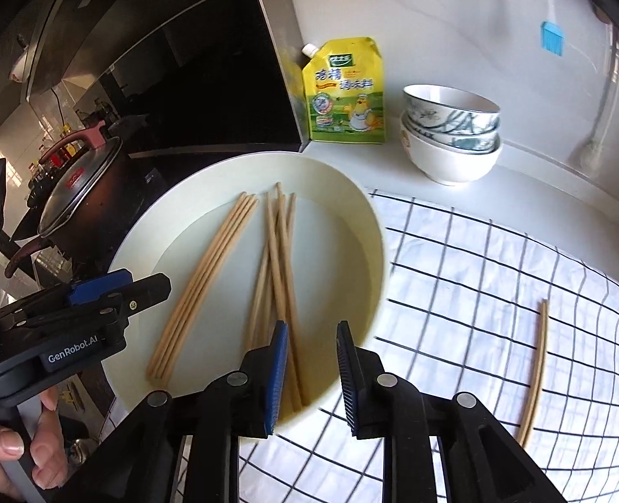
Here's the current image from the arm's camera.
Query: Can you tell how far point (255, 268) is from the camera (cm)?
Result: 25.8
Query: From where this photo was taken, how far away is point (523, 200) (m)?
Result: 0.274
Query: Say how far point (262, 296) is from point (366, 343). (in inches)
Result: 4.8
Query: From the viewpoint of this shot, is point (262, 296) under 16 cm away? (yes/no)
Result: No
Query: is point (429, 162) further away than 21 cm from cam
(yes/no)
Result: Yes
